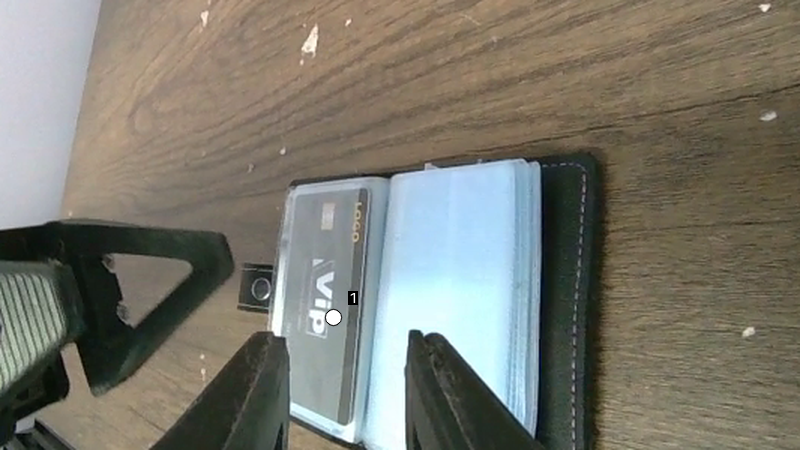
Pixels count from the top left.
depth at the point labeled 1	22 cm
